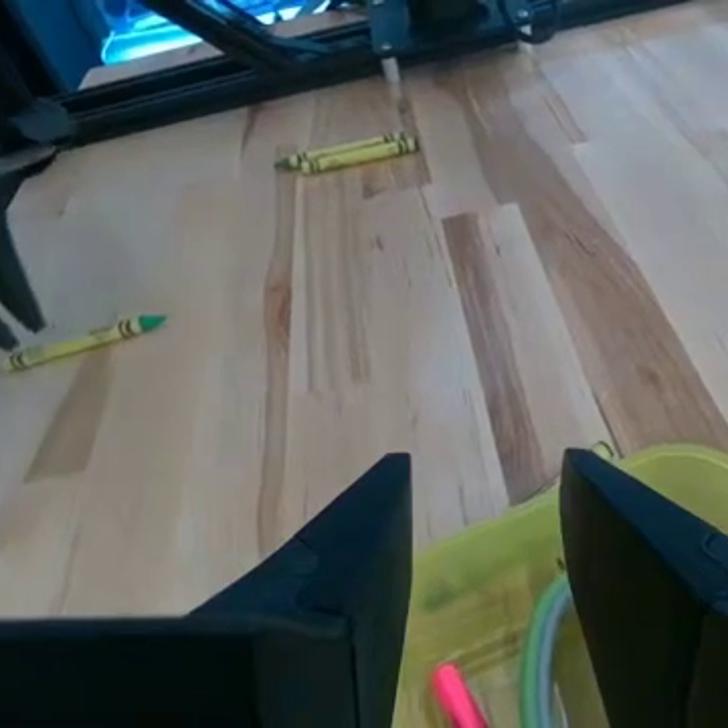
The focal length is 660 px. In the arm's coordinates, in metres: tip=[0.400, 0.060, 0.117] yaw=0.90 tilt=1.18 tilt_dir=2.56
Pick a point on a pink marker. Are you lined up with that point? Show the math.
Pink marker: at (460, 698)
Going straight down, the gripper lands at: (548, 714)
Offset right in the image ≈ -0.025 m
Offset up in the image ≈ 0.006 m
Image right, in the arm's axes = (cos(yaw), sin(yaw)) = (cos(0.90), sin(0.90)) = (0.622, 0.783)
Image up, in the arm's axes = (-sin(yaw), cos(yaw)) = (-0.783, 0.622)
Move = offset right × image right + offset up × image up = -0.025 × (0.622, 0.783) + 0.006 × (-0.783, 0.622) = (-0.020, -0.016) m
Goal = tip + move = (0.400, 0.060) + (-0.020, -0.016) = (0.380, 0.044) m
Length of the move = √((-0.020)² + (-0.016)²) = 0.026 m
Lined up (within 0.02 m)? 0.026 ≥ 0.02, so no
